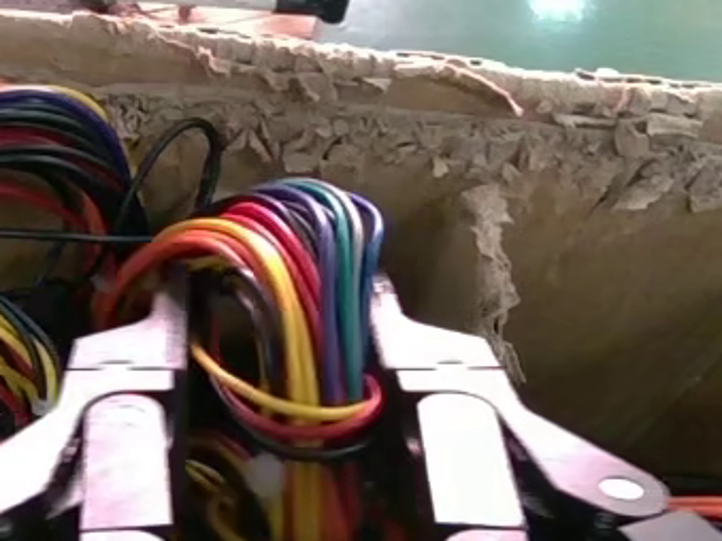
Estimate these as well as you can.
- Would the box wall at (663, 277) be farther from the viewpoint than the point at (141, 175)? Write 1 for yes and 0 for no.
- 1
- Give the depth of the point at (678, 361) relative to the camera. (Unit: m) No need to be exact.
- 0.24 m
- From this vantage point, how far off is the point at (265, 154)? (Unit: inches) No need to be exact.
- 7 in
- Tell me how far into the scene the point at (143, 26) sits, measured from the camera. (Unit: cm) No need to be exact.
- 17 cm
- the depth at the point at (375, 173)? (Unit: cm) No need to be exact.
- 19 cm
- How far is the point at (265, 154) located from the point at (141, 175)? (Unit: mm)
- 24 mm
